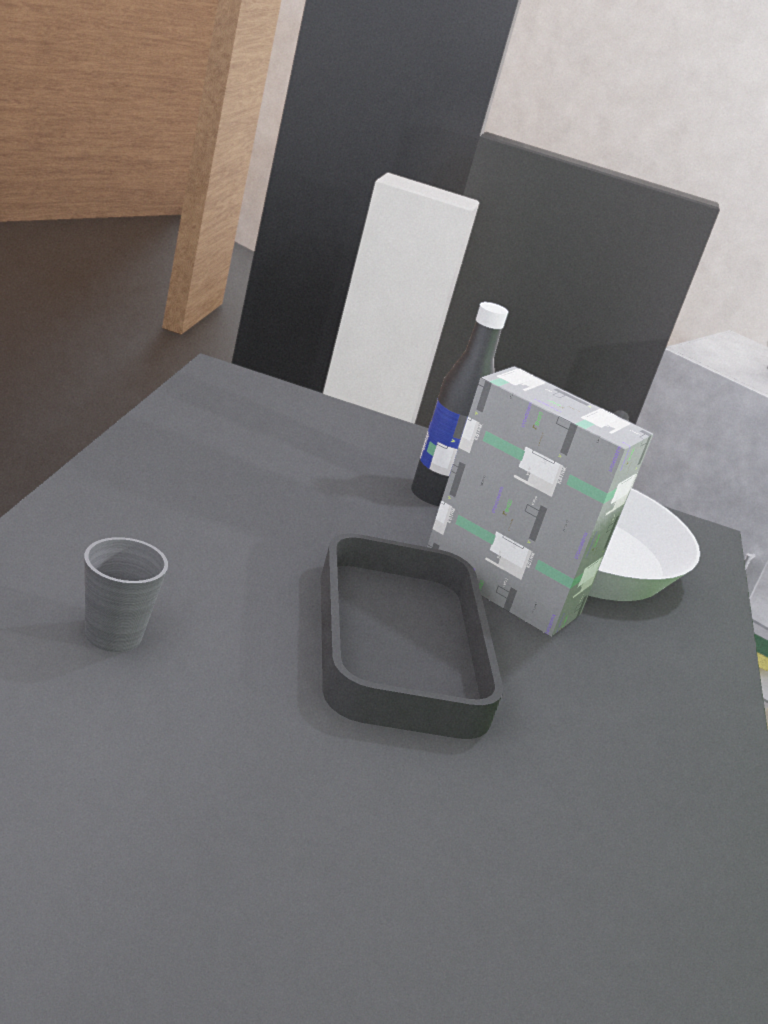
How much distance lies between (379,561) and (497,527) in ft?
0.398

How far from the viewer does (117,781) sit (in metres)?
0.810

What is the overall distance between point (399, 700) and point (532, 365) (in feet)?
5.984

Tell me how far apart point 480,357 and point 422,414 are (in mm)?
1526

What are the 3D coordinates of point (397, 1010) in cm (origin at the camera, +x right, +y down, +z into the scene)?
(0.8, 30.5, 70.3)

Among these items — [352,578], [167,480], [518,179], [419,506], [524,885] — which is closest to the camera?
[524,885]

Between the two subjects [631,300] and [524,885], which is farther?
[631,300]

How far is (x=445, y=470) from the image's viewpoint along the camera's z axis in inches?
50.60

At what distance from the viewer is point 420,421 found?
2.769 meters

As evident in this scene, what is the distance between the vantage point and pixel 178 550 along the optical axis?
1.089 metres

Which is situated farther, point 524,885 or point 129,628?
point 129,628

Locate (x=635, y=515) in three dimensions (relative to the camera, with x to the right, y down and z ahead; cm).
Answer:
(29.9, 0.4, 136.4)

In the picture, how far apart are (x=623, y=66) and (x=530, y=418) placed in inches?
111.96

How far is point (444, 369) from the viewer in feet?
8.862

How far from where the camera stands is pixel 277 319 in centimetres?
298.1

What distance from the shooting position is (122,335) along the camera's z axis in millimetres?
3586

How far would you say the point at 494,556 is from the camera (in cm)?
113.6
